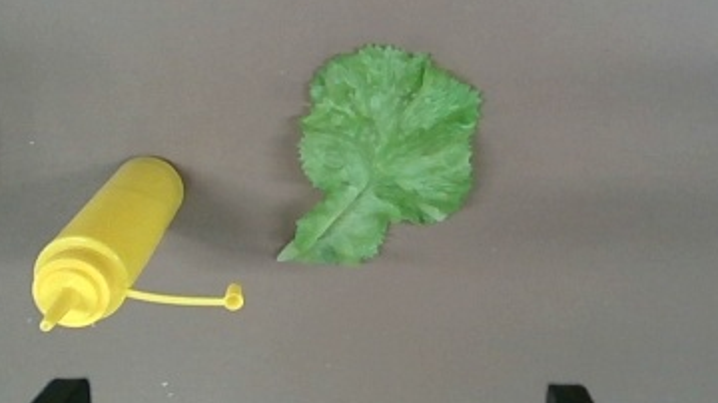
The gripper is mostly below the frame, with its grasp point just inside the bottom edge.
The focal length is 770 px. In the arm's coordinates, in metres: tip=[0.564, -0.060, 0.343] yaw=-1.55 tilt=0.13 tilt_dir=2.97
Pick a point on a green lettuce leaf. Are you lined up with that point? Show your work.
Green lettuce leaf: at (387, 126)
Where the gripper would land: (368, 83)
Gap right in the image ≈ 0.012 m
Gap up in the image ≈ -0.027 m
Image right, in the arm's axes = (cos(yaw), sin(yaw)) = (cos(-1.55), sin(-1.55)) = (0.021, -1.000)
Image up, in the arm's axes = (-sin(yaw), cos(yaw)) = (1.000, 0.021)
Move = gap right * image right + gap up * image up = 0.012 * (0.021, -1.000) + (-0.027) * (1.000, 0.021) = (-0.027, -0.013) m
New position = tip + move = (0.564, -0.060) + (-0.027, -0.013) = (0.537, -0.073) m
Length of the move = sqrt((-0.027)^2 + (-0.013)^2) = 0.030 m
Lined up (within 0.02 m)? 0.030 >= 0.02, so no
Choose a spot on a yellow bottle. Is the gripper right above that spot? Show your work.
Yellow bottle: at (90, 264)
Where the gripper would land: (368, 83)
Gap right in the image ≈ -0.133 m
Gap up in the image ≈ -0.061 m
Image right, in the arm's axes = (cos(yaw), sin(yaw)) = (cos(-1.55), sin(-1.55)) = (0.021, -1.000)
Image up, in the arm's axes = (-sin(yaw), cos(yaw)) = (1.000, 0.021)
Move = gap right * image right + gap up * image up = -0.133 * (0.021, -1.000) + (-0.061) * (1.000, 0.021) = (-0.064, 0.132) m
New position = tip + move = (0.564, -0.060) + (-0.064, 0.132) = (0.500, 0.072) m
Length of the move = sqrt((-0.064)^2 + 0.132^2) = 0.147 m
Lined up (within 0.02 m)? 0.147 >= 0.02, so no
